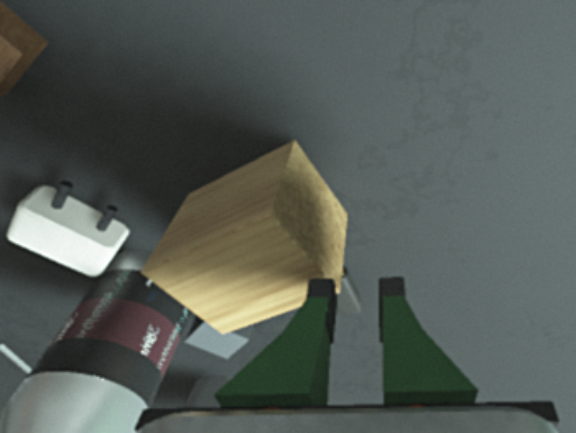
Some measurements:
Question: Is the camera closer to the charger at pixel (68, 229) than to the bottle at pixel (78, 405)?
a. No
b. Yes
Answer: a

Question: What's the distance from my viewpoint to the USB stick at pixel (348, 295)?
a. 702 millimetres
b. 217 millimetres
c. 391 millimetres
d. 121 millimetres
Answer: b

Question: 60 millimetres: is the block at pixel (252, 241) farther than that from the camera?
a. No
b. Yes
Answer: b

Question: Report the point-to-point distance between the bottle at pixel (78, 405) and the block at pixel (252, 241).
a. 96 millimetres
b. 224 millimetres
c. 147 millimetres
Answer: a

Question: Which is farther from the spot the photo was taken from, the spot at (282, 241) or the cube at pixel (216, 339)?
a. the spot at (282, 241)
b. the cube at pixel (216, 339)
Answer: b

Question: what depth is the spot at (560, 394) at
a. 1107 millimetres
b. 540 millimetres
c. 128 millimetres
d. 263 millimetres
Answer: d

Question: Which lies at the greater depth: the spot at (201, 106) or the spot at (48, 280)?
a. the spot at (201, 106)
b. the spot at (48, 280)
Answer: b

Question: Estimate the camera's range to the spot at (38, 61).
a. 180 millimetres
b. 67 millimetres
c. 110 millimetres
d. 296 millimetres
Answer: a

